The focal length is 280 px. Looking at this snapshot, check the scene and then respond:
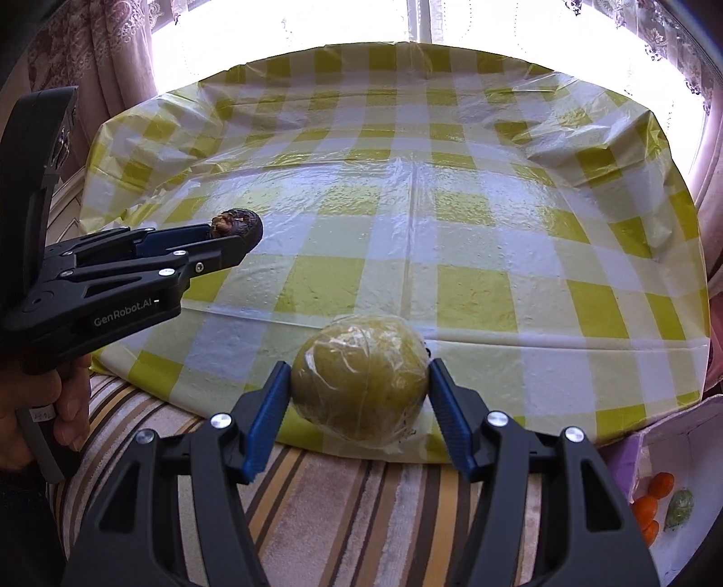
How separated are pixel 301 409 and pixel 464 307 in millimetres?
124

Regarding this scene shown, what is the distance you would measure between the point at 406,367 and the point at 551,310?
0.458ft

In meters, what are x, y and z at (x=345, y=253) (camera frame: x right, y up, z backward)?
(-0.012, 0.034, -0.217)

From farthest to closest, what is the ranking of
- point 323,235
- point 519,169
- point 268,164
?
point 268,164 > point 519,169 > point 323,235

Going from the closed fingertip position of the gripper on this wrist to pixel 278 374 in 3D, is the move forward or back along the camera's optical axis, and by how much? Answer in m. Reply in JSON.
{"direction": "back", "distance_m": 0.028}

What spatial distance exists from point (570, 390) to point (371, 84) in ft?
1.90

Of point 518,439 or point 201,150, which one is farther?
point 201,150

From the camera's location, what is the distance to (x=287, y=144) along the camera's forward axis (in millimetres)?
399

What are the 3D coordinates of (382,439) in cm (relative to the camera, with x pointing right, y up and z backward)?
(0.9, -5.4, -9.6)

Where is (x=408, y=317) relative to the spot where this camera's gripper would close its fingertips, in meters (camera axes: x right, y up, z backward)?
(0.030, 0.024, -0.047)

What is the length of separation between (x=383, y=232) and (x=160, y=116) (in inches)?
20.59

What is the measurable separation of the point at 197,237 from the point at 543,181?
1.264ft

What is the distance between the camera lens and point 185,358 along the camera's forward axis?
170 millimetres

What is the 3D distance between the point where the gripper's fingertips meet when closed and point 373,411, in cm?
3.7

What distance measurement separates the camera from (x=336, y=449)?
0.13 m

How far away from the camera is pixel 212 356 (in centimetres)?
17.0

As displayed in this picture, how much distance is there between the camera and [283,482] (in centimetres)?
11.5

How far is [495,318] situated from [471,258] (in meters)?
0.06

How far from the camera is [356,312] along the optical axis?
0.18 meters

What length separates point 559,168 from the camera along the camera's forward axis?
0.28m

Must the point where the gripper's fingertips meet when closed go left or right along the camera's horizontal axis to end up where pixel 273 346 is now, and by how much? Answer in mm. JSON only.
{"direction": "left", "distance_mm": 57}

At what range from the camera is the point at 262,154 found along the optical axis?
385 mm

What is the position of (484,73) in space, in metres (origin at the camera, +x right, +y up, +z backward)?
(0.250, 0.451, -0.380)

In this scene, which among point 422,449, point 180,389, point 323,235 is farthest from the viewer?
point 323,235

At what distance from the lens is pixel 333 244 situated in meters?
0.23

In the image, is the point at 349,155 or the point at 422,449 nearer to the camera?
the point at 422,449

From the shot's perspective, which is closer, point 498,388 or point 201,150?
point 498,388
